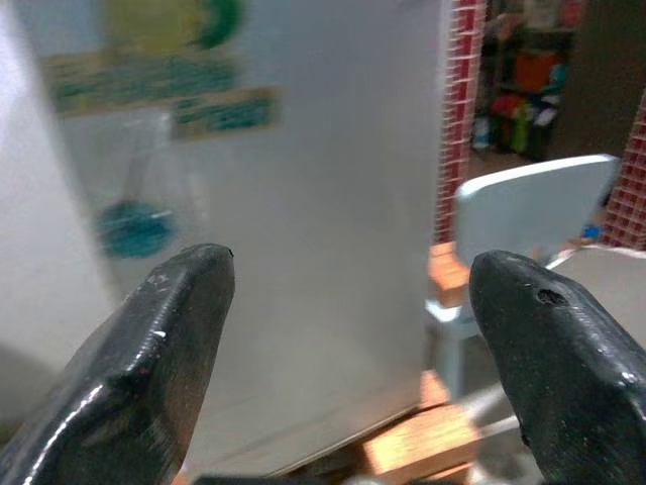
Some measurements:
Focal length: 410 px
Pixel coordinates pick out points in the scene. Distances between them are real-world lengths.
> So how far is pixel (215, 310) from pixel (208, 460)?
615 millimetres.
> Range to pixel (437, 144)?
538 millimetres.
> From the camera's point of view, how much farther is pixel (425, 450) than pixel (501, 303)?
683 millimetres.
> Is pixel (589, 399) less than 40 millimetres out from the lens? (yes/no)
No.
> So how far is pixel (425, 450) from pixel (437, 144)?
571 millimetres.
